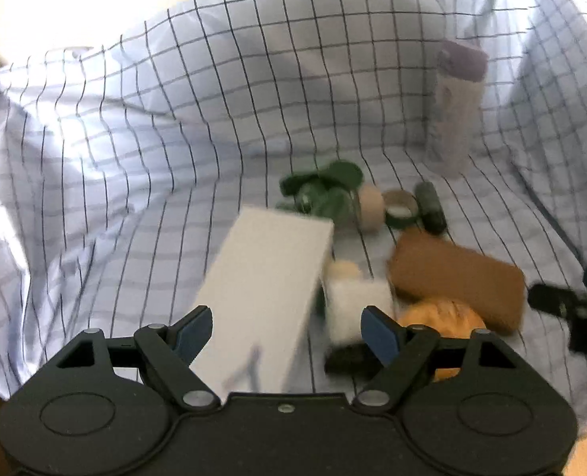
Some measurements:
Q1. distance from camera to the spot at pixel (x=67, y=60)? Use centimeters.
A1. 26.6 centimeters

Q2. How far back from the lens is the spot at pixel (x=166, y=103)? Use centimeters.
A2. 32.3 centimeters

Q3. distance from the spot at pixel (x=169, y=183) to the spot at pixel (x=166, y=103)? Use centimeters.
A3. 12.0 centimeters

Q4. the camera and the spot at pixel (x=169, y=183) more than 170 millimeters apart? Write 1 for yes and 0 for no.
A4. 1

